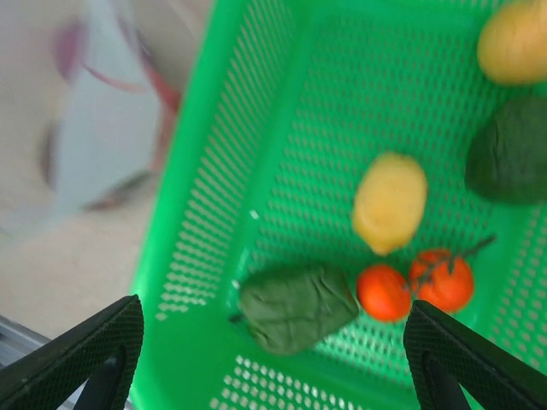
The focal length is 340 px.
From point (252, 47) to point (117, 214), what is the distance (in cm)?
20.5

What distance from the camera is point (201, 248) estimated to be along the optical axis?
246 millimetres

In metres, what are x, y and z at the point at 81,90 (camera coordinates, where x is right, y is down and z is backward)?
(-0.191, -0.113, -0.336)

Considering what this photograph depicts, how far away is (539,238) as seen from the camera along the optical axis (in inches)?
8.91

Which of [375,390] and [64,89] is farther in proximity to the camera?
[64,89]

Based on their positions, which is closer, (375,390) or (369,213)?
(369,213)

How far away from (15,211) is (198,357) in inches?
10.24

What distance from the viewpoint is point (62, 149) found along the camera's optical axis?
34.0 cm

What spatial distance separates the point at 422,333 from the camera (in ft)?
0.277

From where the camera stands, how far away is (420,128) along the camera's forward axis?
0.264 metres

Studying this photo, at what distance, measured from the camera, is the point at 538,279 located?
0.221 m

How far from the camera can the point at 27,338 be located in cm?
34.6

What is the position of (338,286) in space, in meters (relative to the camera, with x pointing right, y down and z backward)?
(0.046, 0.057, -0.231)

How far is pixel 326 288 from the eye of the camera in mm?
228

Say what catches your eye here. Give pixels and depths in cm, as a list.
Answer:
- dark green plastic vegetable (297, 306): 22.4 cm

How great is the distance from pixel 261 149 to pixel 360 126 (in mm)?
82

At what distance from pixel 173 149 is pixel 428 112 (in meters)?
0.196

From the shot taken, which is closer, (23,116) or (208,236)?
(208,236)
